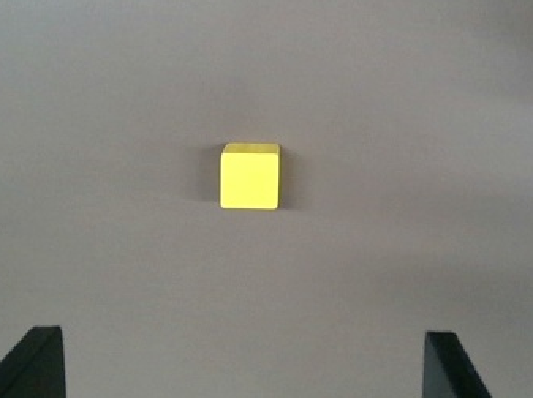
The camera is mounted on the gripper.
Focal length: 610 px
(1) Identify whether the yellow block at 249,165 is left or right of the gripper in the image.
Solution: left
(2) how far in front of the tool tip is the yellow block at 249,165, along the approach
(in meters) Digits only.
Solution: 0.360
